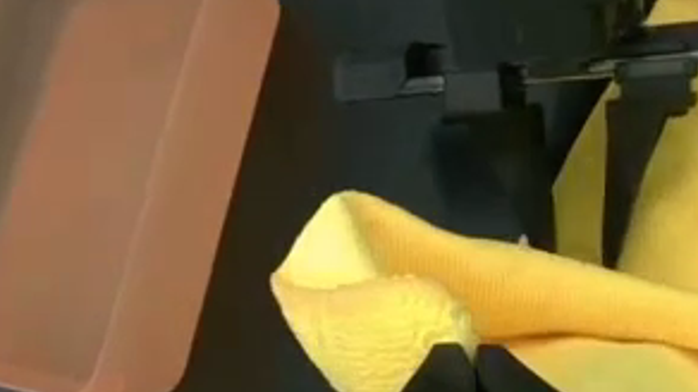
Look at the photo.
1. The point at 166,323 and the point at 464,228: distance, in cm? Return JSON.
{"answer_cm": 14.9}
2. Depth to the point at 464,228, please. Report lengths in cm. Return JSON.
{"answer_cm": 35.4}
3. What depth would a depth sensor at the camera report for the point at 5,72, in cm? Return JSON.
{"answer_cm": 49.4}
